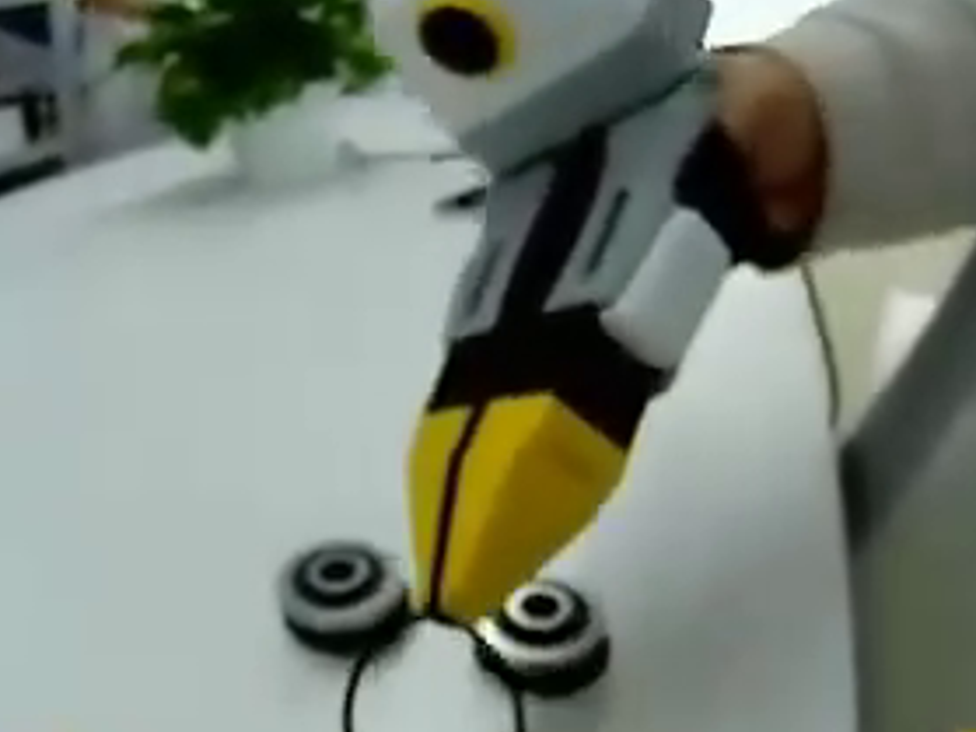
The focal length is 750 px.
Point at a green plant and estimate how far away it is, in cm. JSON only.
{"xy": [250, 40], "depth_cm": 72.9}
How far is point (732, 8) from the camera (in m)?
4.37
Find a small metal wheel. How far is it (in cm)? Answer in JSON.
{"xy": [543, 646], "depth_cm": 20.9}
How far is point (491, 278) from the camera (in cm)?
19.3
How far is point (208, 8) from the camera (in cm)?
72.3
